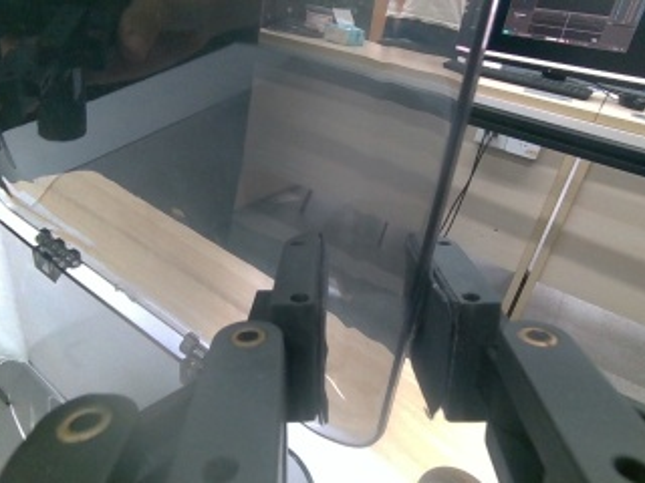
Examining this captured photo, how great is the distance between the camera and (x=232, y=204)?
0.118 meters

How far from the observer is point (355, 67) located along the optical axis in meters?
0.080

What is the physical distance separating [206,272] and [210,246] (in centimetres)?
1.1

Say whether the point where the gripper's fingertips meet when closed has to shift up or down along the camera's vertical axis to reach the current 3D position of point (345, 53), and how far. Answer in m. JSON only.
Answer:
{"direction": "up", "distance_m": 0.041}

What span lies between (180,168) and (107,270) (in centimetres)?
7.9

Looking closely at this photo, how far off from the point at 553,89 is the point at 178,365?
4.530 ft

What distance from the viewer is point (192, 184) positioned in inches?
5.16

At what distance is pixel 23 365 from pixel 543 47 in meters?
1.529

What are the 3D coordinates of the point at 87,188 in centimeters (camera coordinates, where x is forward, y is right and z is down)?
(17.8, -9.5, -2.2)

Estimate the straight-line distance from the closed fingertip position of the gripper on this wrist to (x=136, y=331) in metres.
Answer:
0.102

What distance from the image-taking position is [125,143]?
0.155 meters

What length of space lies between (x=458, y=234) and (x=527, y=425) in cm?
133.8

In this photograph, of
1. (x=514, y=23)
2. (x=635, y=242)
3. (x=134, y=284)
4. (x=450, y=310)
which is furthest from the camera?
(x=514, y=23)

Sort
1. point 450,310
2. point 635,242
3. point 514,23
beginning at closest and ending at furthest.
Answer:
point 450,310
point 635,242
point 514,23

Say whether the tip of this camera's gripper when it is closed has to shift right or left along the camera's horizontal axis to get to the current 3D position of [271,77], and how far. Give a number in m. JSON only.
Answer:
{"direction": "left", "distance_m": 0.022}

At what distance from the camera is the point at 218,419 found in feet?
0.170

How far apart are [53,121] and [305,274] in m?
0.154

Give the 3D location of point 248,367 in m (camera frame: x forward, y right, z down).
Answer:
(0.061, -0.010, 0.017)

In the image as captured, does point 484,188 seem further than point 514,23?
No

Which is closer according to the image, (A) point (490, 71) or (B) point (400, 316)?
(B) point (400, 316)

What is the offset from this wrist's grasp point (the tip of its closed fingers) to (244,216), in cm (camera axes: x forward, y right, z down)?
(0.4, -3.1, -1.3)

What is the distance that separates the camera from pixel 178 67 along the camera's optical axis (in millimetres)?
117

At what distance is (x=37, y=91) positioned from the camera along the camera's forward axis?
0.583ft

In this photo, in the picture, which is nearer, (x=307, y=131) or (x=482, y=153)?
(x=307, y=131)

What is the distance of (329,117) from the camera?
8.7 centimetres

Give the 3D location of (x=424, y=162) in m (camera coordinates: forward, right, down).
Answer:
(0.077, 0.018, -0.014)

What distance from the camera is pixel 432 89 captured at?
7.2 cm
